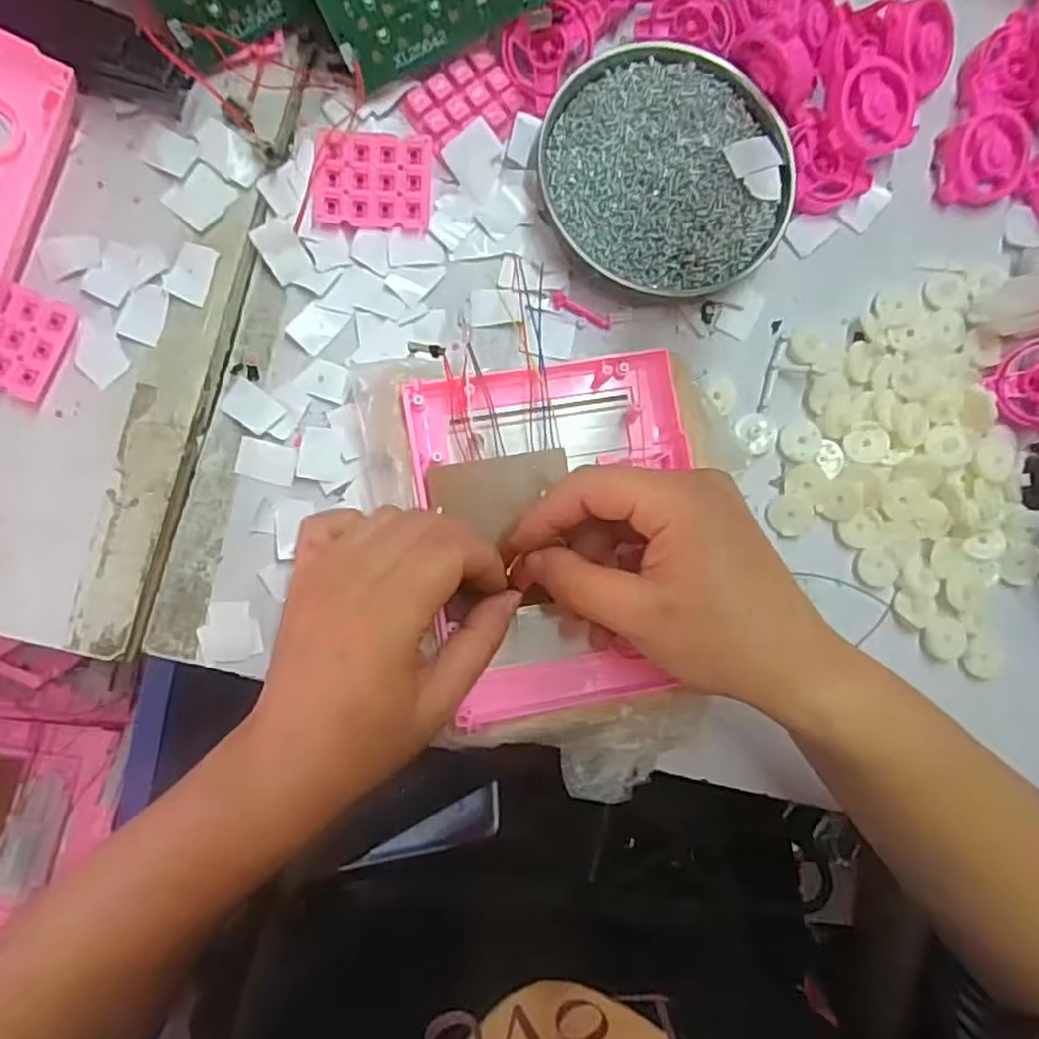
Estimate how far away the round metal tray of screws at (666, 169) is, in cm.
37.4
